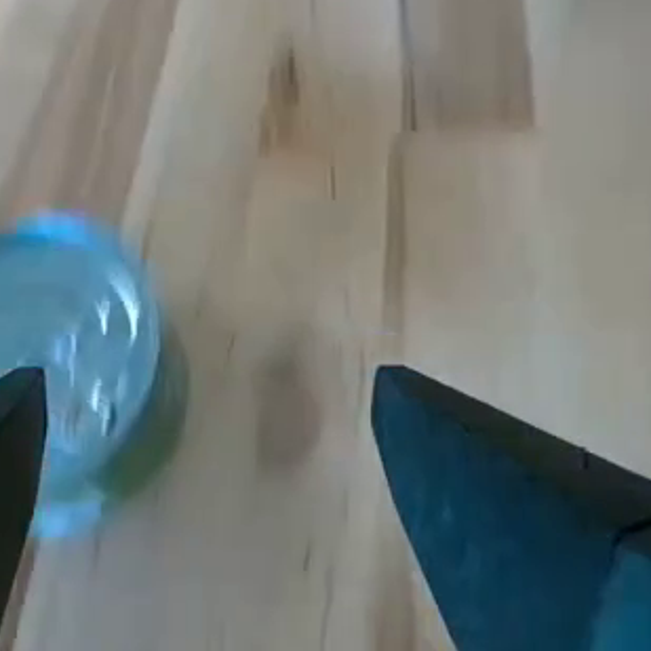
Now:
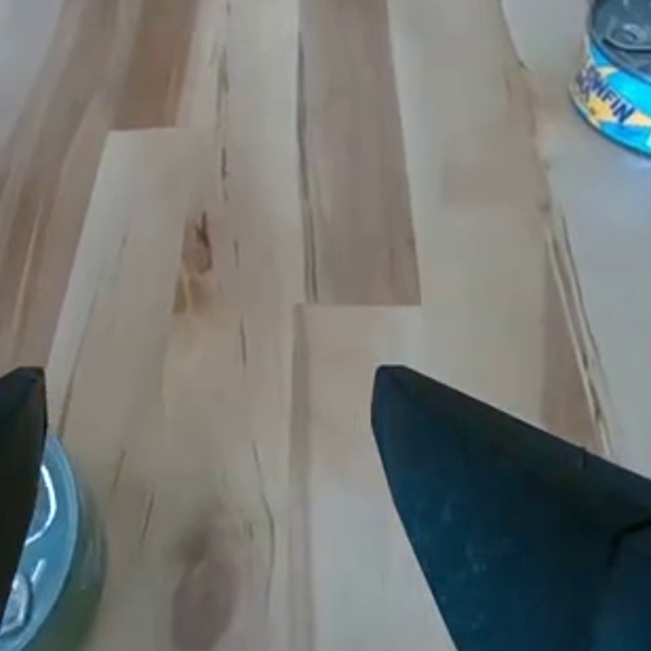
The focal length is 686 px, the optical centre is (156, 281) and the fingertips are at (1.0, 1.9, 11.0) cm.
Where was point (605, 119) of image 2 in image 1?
out of view
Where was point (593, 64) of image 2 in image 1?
out of view
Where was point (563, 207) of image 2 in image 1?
out of view
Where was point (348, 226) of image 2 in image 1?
[454, 51]
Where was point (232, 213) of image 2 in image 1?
[322, 48]
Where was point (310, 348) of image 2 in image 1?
[406, 182]
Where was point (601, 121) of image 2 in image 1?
out of view
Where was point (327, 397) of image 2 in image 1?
[424, 234]
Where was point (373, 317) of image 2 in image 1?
[481, 144]
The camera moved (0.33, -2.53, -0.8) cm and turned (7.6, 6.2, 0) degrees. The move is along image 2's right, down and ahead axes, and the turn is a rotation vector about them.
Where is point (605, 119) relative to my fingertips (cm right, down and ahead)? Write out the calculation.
Match in image 1: out of view, so can't triangulate
Depth by eye ~ 25.9 cm
Right of the camera ~ 17.2 cm
Down from the camera ~ -6.2 cm
From the fingertips = (right, down, depth) - fingertips = (17.2, -6.2, 25.9) - (1.0, 1.9, 11.0) = (16.2, -8.1, 14.9) cm
Is that point where the fingertips would close? no
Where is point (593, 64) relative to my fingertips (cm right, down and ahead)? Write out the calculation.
Match in image 1: out of view, so can't triangulate
Depth by eye ~ 25.7 cm
Right of the camera ~ 16.6 cm
Down from the camera ~ -8.3 cm
From the fingertips = (right, down, depth) - fingertips = (16.6, -8.3, 25.7) - (1.0, 1.9, 11.0) = (15.6, -10.2, 14.7) cm
Is that point where the fingertips would close? no
